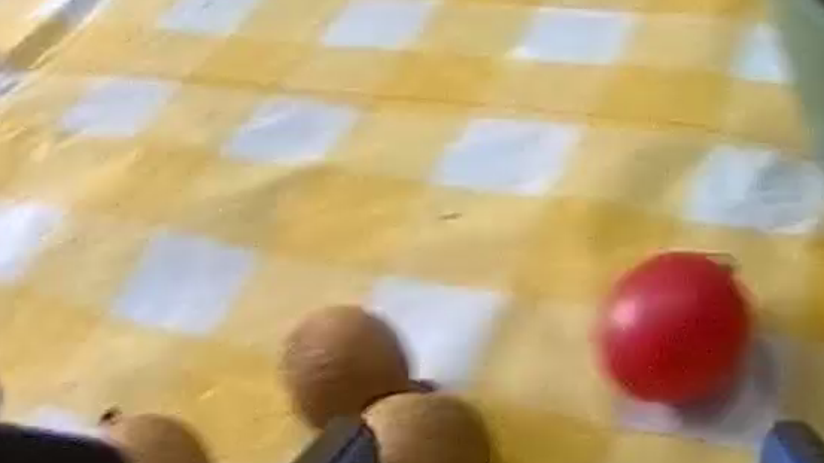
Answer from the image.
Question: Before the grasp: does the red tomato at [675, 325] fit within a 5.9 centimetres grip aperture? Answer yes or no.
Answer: yes

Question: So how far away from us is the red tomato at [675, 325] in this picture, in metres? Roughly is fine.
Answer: The red tomato at [675, 325] sits about 0.20 metres away.

